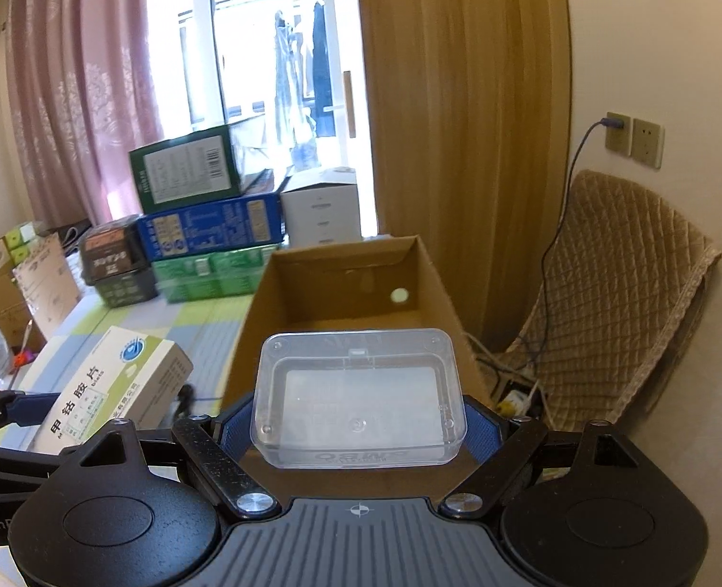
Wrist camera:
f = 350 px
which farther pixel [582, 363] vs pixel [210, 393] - Pixel [582, 363]
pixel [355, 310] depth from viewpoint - 22 inches
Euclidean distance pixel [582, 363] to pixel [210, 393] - 28 inches
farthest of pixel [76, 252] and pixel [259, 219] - Pixel [76, 252]
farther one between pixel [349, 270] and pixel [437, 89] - Pixel [437, 89]
